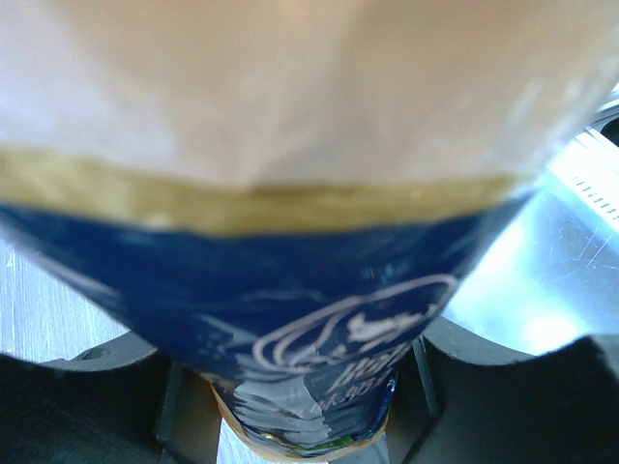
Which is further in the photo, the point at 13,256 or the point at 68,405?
the point at 13,256

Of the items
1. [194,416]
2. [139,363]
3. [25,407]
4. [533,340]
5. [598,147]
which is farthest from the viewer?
[598,147]

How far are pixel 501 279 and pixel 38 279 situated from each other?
0.584 meters

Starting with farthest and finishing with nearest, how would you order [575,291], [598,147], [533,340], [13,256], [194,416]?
[598,147]
[13,256]
[575,291]
[533,340]
[194,416]

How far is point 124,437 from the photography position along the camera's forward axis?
6.2 cm

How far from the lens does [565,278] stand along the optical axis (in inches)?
18.29

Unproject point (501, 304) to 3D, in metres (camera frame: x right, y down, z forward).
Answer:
(0.227, 0.084, 0.447)

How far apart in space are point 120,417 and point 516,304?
478mm

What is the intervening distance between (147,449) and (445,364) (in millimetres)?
57

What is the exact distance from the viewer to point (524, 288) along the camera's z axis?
45.9cm

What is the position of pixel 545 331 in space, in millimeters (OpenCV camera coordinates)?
(266, 110, 425)

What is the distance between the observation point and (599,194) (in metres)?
0.537

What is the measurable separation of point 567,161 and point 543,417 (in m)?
0.660

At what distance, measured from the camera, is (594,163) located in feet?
1.875

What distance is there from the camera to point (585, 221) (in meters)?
0.513

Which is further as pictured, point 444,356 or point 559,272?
point 559,272

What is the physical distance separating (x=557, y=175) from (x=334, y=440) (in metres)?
0.601

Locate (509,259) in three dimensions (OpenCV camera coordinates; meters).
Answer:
(0.254, 0.032, 0.482)

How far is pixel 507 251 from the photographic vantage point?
0.489 m

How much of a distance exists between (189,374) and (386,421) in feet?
0.183

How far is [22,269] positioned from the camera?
490 mm

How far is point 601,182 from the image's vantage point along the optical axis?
55.0 centimetres

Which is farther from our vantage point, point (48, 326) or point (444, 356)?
point (48, 326)
